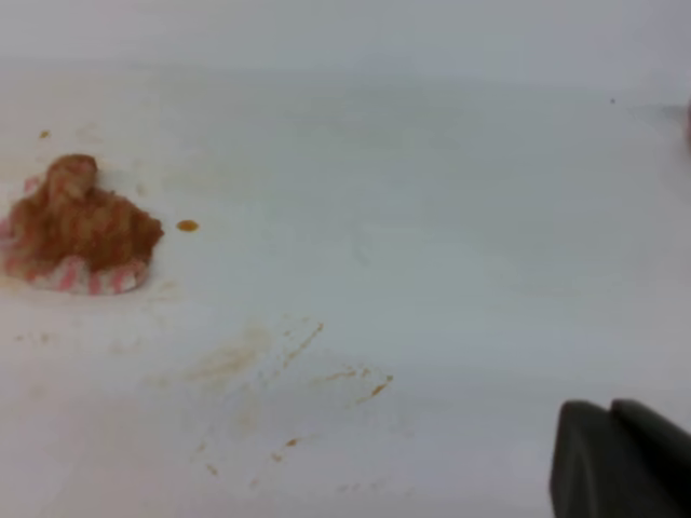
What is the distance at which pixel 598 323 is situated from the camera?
0.358m

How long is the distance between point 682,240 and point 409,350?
21.3 cm

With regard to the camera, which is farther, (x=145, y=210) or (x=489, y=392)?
(x=145, y=210)

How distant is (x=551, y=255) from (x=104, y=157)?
0.297 metres

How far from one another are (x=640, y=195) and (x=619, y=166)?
37 millimetres

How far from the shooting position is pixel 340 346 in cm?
32.9

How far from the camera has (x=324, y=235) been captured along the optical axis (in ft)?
1.300

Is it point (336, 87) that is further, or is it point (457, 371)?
point (336, 87)

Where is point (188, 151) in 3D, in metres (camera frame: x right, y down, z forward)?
(-0.101, -0.088, 0.457)

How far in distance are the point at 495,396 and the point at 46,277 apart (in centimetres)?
23.3

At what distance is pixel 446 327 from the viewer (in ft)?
1.134

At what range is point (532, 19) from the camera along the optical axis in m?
0.538

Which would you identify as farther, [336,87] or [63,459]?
[336,87]

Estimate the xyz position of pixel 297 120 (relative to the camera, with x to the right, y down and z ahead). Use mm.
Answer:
(-28, -120, 500)

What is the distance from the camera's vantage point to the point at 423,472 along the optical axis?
0.280 meters

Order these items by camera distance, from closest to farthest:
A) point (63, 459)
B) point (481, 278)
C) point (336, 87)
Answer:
point (63, 459), point (481, 278), point (336, 87)

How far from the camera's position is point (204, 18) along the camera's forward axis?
1.790ft

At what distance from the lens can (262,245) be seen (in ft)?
1.262

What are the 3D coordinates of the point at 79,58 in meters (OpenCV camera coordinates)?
(-0.215, -0.186, 0.560)

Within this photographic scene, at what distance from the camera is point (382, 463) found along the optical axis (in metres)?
0.281

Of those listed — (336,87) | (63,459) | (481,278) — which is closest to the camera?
(63,459)

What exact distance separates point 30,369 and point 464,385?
0.665 feet

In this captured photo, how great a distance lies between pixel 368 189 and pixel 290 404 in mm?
185
